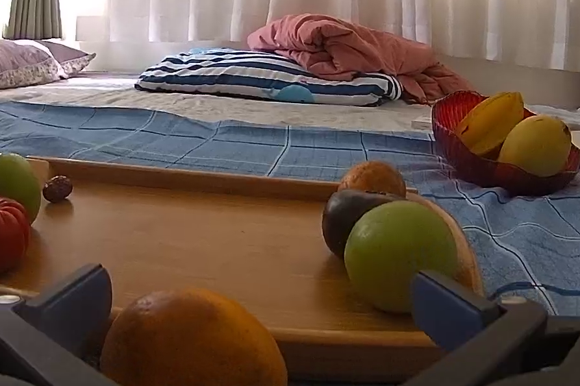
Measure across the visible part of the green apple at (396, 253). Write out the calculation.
True size ≈ 5.8 cm
Endpoints: (355, 290), (440, 216)
Apparent size = √((440 - 355)² + (290 - 216)²) = 113 px
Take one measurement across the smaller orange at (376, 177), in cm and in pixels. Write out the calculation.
True size ≈ 4.6 cm
Endpoints: (345, 173), (404, 181)
Apparent size = √((404 - 345)² + (181 - 173)²) = 60 px
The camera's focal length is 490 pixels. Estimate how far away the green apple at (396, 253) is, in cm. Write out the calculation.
Distance from the camera = focal length × true size / apparent size = 490 × 5.8 / 113 = 25.2 cm
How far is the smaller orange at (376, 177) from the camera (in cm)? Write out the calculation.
Distance from the camera = focal length × true size / apparent size = 490 × 4.6 / 60 = 37.6 cm
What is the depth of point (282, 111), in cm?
106.2
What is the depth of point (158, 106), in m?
1.052
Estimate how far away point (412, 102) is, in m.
1.400
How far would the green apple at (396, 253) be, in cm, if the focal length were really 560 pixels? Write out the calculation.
Distance from the camera = focal length × true size / apparent size = 560 × 5.8 / 113 = 28.7 cm
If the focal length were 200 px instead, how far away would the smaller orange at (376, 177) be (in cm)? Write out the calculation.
Distance from the camera = focal length × true size / apparent size = 200 × 4.6 / 60 = 15.3 cm
